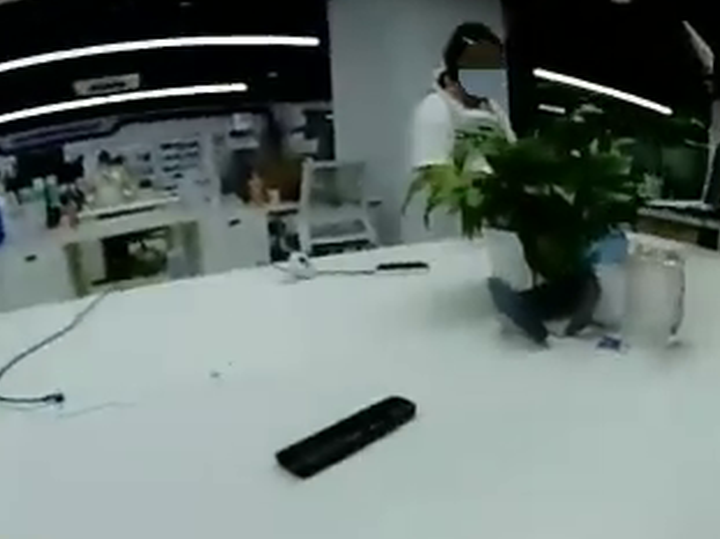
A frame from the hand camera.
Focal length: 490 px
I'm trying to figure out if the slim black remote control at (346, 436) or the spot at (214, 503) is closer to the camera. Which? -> spot at (214, 503)
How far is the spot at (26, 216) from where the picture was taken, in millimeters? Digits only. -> 2775
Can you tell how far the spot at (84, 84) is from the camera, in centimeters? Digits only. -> 365.4
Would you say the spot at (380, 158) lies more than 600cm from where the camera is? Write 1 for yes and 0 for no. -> 0
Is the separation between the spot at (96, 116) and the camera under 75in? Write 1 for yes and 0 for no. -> 0
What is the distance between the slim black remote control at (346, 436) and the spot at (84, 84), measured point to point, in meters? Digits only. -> 4.439
